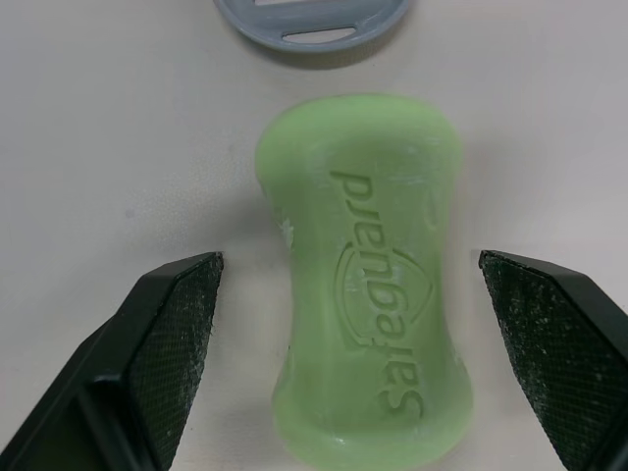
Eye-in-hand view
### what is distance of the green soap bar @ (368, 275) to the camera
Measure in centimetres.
8 centimetres

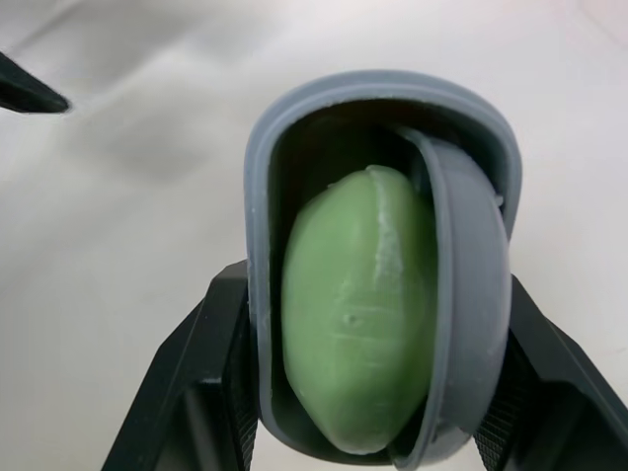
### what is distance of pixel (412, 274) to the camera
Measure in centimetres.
6 centimetres

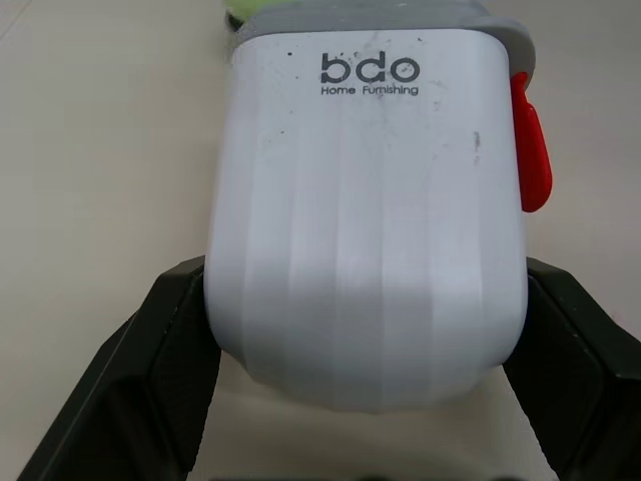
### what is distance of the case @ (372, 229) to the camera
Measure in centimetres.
7 centimetres

